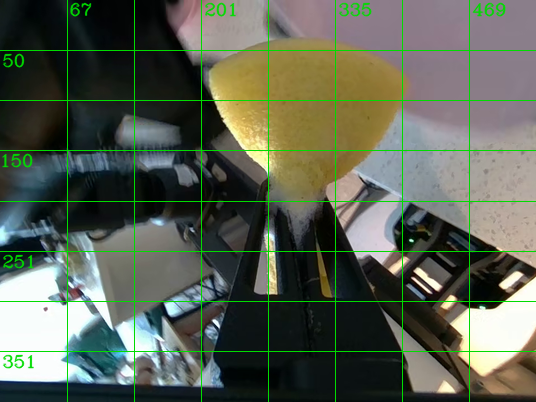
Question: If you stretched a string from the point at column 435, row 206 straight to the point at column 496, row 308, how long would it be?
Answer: about 82.6 cm

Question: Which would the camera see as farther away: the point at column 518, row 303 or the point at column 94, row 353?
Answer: the point at column 94, row 353

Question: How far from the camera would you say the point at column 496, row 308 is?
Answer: about 94.7 cm

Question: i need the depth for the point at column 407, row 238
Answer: about 106.5 cm

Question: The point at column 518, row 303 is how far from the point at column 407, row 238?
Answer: about 30.3 cm

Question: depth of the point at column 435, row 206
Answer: about 31.2 cm

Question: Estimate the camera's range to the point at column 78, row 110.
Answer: about 13.1 cm

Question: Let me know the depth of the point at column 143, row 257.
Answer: about 199.0 cm

